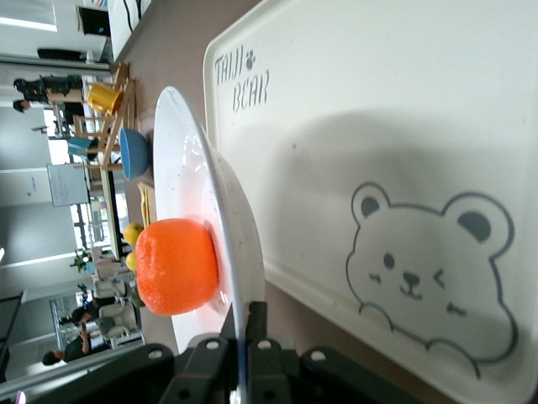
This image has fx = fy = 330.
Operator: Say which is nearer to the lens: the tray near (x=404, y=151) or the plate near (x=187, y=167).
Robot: The tray
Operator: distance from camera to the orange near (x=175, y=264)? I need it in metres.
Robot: 0.215 m
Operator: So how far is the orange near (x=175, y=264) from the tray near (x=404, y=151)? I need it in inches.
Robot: 6.4 in
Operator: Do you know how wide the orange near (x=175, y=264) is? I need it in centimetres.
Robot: 5.5 cm
